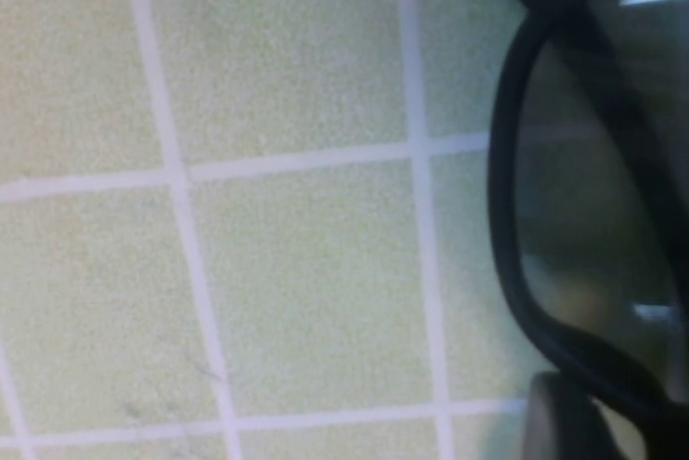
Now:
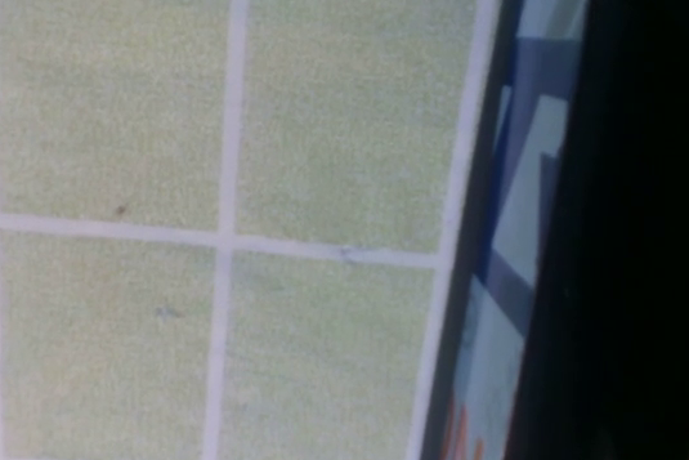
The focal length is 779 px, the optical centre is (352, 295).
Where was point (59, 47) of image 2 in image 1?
out of view
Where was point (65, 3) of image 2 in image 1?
out of view
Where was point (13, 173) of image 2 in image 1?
out of view
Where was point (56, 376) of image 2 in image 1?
out of view
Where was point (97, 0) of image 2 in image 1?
out of view
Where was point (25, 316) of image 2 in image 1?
out of view
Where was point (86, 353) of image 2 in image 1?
out of view
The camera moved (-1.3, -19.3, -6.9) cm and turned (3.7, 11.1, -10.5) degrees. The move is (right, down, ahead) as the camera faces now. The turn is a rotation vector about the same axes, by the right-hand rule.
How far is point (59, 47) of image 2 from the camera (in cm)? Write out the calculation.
Same point in image 1: out of view, so can't triangulate
Depth ≈ 12.5 cm
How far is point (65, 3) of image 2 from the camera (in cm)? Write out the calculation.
Same point in image 1: out of view, so can't triangulate
Depth ≈ 12.4 cm
